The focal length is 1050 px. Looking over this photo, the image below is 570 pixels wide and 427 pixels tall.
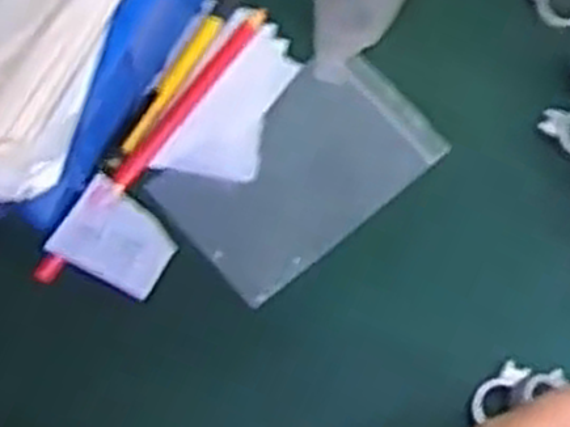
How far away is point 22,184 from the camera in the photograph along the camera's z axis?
0.405 m

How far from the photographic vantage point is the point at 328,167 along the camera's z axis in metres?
0.507

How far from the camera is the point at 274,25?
530 millimetres

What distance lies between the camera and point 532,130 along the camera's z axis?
50.7 cm

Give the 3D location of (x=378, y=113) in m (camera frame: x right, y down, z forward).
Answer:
(0.046, -0.049, 0.511)

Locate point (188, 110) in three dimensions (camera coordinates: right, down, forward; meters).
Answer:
(-0.047, -0.050, 0.512)

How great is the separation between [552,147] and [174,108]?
0.602ft

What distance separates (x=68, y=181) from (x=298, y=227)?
0.108 meters

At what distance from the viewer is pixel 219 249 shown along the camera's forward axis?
0.487m

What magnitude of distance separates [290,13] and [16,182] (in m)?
0.182

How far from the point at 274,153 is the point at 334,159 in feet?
0.096

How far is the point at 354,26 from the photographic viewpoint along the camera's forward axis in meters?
0.507

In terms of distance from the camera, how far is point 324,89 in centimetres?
51.6

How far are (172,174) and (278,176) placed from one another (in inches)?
1.98

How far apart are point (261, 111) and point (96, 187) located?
8.7cm

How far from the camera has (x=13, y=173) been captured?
0.405 meters

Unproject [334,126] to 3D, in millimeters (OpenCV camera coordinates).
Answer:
(25, -43, 512)

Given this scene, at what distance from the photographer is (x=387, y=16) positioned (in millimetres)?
500
